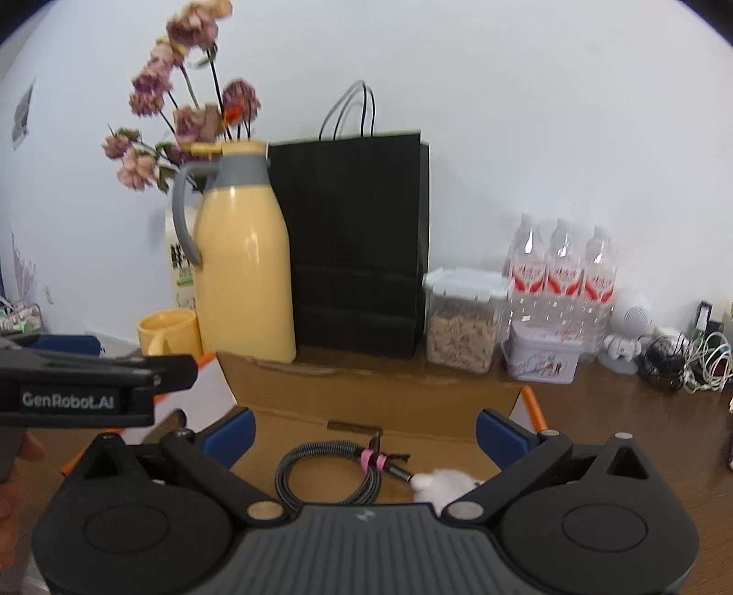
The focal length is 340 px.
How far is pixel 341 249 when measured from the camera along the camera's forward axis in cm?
49.4

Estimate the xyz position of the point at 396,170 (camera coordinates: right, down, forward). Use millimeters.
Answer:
(40, -216, 423)

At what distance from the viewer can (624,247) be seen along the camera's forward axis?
0.452 metres

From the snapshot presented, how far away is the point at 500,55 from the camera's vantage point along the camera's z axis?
39.9 cm

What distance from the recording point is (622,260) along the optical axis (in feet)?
1.509

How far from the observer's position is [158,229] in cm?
71.8

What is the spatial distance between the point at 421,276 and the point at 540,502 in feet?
1.461

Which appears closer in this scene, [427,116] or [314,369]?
[314,369]

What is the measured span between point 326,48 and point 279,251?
1.406 ft

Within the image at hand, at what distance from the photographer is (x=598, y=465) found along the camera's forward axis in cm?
6.5

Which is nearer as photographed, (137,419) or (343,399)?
(137,419)

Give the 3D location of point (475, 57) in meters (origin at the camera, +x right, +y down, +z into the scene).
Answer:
(0.182, -0.460, 0.414)

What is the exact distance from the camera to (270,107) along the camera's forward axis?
0.541 meters

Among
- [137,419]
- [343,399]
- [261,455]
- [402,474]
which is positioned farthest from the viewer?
[343,399]

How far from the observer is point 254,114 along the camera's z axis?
399 millimetres

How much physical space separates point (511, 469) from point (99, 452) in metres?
0.104

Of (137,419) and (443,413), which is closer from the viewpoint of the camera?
(137,419)

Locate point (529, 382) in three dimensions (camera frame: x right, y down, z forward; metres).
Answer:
(0.229, 0.074, 0.440)

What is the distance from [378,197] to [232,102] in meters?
0.258

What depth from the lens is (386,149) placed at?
1.374ft

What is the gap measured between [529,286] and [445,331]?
0.159 meters

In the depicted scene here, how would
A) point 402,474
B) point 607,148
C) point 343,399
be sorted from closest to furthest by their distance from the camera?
point 402,474
point 343,399
point 607,148

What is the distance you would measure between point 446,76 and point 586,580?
0.627 meters
